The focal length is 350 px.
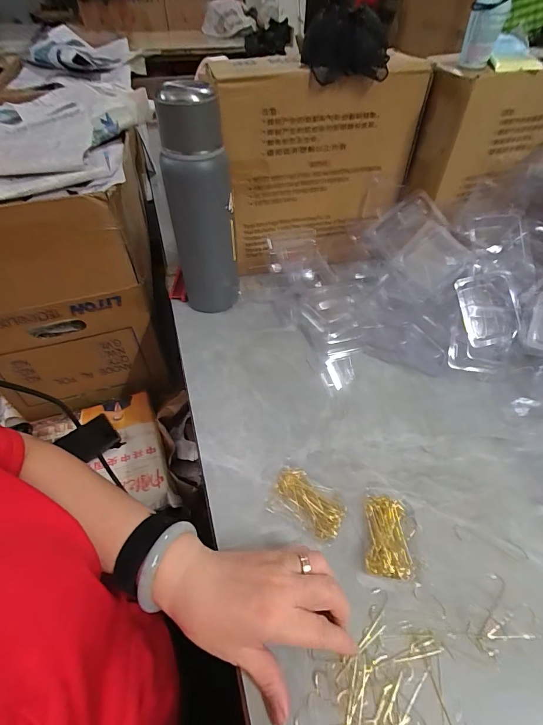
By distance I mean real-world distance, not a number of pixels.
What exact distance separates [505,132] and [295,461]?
0.516 m

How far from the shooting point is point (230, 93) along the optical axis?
0.412m

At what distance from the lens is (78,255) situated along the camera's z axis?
0.535m

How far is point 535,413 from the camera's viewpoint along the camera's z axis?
429 millimetres

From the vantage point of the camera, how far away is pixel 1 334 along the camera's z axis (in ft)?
1.967

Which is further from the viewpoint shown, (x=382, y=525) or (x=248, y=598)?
(x=382, y=525)

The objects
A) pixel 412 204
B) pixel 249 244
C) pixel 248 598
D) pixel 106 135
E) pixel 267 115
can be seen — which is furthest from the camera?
pixel 106 135

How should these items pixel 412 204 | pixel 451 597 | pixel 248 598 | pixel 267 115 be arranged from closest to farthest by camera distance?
pixel 248 598
pixel 451 597
pixel 267 115
pixel 412 204

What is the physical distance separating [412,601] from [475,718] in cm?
7.5

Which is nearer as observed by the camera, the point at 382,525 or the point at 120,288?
the point at 382,525

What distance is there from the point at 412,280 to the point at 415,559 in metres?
0.386

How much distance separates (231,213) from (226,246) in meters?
0.045

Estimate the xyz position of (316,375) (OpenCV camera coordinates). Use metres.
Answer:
(0.059, 0.017, 0.467)

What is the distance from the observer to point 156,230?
116.2 cm

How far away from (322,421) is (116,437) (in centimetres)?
47.6

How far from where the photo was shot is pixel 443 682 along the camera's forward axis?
0.269 meters

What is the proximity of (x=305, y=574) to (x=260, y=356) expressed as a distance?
27.6 cm

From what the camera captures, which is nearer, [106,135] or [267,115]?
[267,115]

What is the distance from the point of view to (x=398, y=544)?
12.67 inches

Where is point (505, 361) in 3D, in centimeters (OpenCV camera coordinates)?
(29.6, -0.1, 44.6)

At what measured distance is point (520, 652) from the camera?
0.922 ft

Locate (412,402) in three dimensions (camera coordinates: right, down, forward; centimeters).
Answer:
(17.5, 4.9, 43.8)

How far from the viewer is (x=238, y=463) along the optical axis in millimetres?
384
